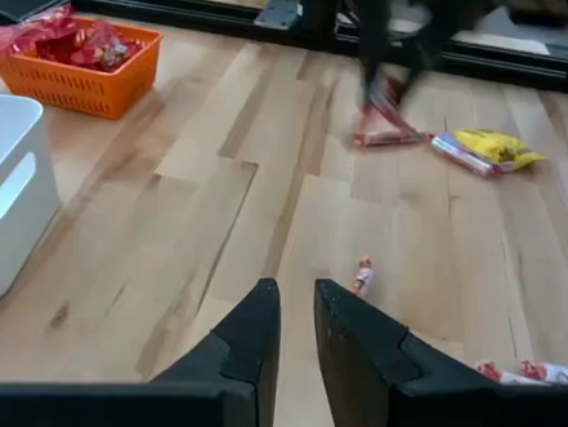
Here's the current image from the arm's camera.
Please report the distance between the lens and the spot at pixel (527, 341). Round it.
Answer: Roughly 29 cm from the viewpoint.
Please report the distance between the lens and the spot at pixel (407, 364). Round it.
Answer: Roughly 6 cm from the viewpoint.
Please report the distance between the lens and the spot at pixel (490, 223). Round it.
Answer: Roughly 37 cm from the viewpoint.
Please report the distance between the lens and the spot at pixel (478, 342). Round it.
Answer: Roughly 28 cm from the viewpoint.
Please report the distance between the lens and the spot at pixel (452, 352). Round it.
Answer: Roughly 27 cm from the viewpoint.
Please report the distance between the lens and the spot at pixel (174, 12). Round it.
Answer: Roughly 61 cm from the viewpoint.
